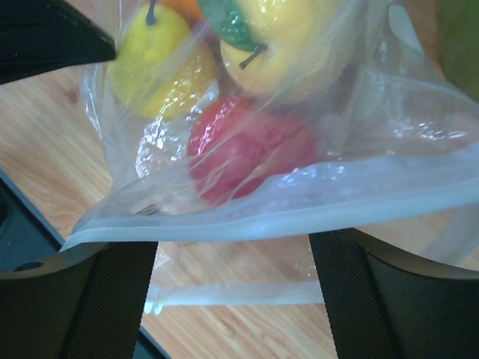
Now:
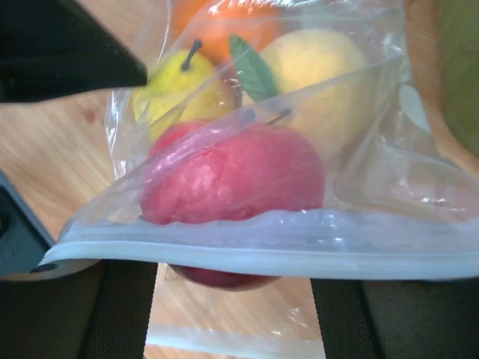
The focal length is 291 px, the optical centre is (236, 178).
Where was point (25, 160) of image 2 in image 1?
[14, 147]
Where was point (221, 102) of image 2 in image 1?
[200, 72]
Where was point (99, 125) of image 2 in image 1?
[82, 106]
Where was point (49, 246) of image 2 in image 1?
[49, 231]
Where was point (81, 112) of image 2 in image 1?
[63, 94]
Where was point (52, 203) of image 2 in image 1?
[45, 188]
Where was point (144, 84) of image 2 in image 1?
[114, 55]
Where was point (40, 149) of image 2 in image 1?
[27, 135]
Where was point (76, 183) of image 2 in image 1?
[66, 167]
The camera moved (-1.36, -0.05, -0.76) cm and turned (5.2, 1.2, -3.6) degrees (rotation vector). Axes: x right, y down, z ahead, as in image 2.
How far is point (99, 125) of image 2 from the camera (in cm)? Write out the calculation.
In image 1: (82, 106)
Lens distortion: small
With the camera's turn undone = (82, 106) rotated by (-5.2, -1.2, 3.6) degrees = (81, 123)
Parallax in x = 81 - 99 = -18 px
Pixels from centre = 81 - 236 = -155 px
Depth = (focal length * move right - pixels from centre * move ahead) / parallax = (291 * (-1.36) - (-155) * (-0.76)) / (-18) = (-395.76 - 117.8) / (-18) = -513.56 / (-18) = 28.5 cm
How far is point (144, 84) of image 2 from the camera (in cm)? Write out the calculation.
In image 1: (114, 55)
Lens distortion: small
With the camera's turn undone = (114, 55) rotated by (-5.2, -1.2, 3.6) degrees = (118, 77)
Parallax in x = 118 - 144 = -26 px
Pixels from centre = 118 - 236 = -118 px
Depth = (focal length * move right - pixels from centre * move ahead) / parallax = (291 * (-1.36) - (-118) * (-0.76)) / (-26) = (-395.76 - 89.68) / (-26) = -485.44 / (-26) = 18.7 cm
